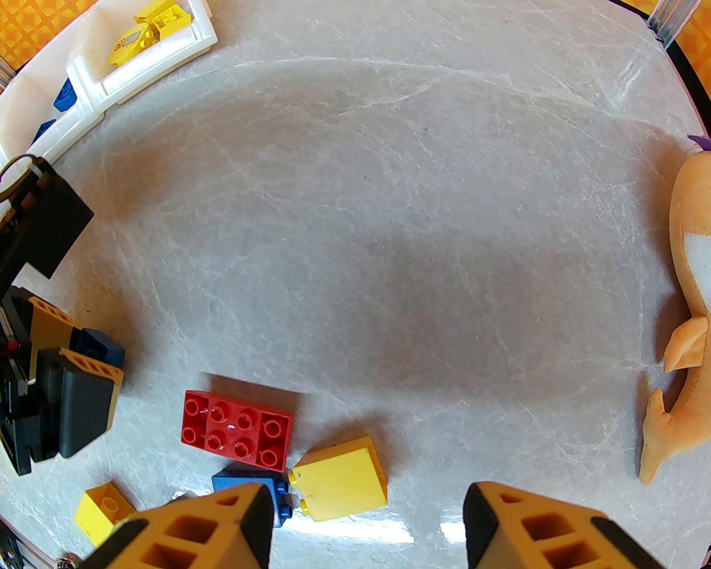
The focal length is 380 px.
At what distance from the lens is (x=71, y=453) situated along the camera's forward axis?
142 millimetres

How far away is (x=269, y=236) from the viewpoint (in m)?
0.22

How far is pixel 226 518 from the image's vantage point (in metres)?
0.07

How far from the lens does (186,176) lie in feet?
0.76

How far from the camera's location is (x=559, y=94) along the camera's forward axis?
0.748 feet

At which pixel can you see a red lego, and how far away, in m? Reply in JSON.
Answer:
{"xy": [235, 430], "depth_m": 0.182}

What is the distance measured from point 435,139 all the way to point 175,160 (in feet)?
0.61

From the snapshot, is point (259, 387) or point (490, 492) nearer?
point (490, 492)

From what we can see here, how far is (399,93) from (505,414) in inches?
8.80

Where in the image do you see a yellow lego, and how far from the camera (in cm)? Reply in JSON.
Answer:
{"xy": [340, 477], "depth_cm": 16.4}

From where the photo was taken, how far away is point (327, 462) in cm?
16.6

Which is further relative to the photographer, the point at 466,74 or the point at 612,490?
the point at 466,74

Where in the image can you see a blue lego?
(238, 477)

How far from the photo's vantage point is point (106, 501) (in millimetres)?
182

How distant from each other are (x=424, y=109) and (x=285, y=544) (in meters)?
0.30

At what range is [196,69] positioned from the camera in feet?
0.83

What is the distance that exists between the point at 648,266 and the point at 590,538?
23.0 centimetres

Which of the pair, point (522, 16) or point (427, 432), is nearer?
point (427, 432)

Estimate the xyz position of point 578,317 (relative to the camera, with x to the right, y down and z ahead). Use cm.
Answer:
(13.6, 0.8, 20.1)

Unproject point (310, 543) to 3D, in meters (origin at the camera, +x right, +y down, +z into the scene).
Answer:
(-0.029, 0.143, 0.188)
